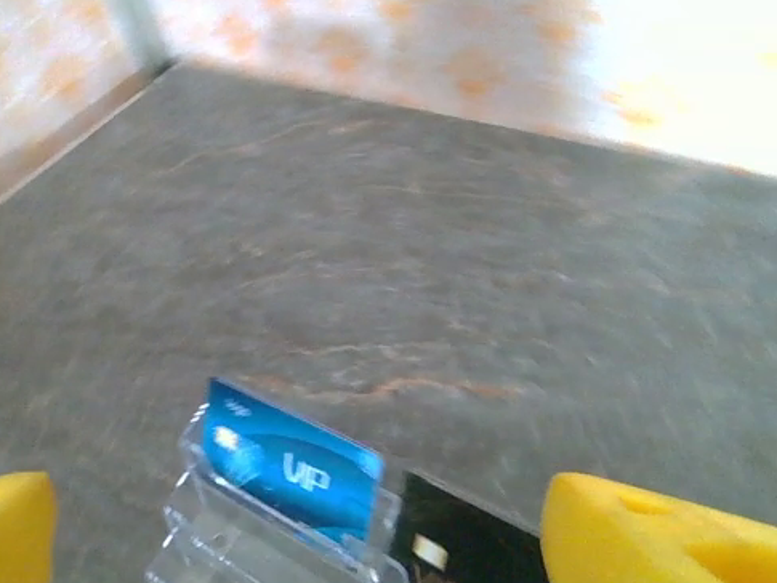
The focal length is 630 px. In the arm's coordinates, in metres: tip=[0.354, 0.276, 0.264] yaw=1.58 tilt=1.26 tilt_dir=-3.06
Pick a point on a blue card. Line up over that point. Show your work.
Blue card: pixel (290, 470)
Spot straight below the gripper: below the image
Offset right in the image ≈ -0.038 m
Offset up in the image ≈ 0.088 m
Image right, in the arm's axes = (cos(yaw), sin(yaw)) = (cos(1.58), sin(1.58)) = (-0.009, 1.000)
Image up, in the arm's axes = (-sin(yaw), cos(yaw)) = (-1.000, -0.009)
Move = offset right × image right + offset up × image up = -0.038 × (-0.009, 1.000) + 0.088 × (-1.000, -0.009) = (-0.088, -0.039) m
New position = tip + move = (0.354, 0.276) + (-0.088, -0.039) = (0.266, 0.237) m
Length of the move = √((-0.088)² + (-0.039)²) = 0.096 m
Already lined up (within 0.02 m)? 0.096 ≥ 0.02, so no
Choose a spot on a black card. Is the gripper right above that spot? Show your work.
Black card: pixel (471, 577)
Spot straight below the gripper: below the image
Offset right in the image ≈ 0.027 m
Offset up in the image ≈ 0.040 m
Image right, in the arm's axes = (cos(yaw), sin(yaw)) = (cos(1.58), sin(1.58)) = (-0.009, 1.000)
Image up, in the arm's axes = (-sin(yaw), cos(yaw)) = (-1.000, -0.009)
Move = offset right × image right + offset up × image up = 0.027 × (-0.009, 1.000) + 0.040 × (-1.000, -0.009) = (-0.040, 0.027) m
New position = tip + move = (0.354, 0.276) + (-0.040, 0.027) = (0.314, 0.303) m
Length of the move = √((-0.040)² + 0.027²) = 0.048 m
Lined up (within 0.02 m)? 0.048 ≥ 0.02, so no
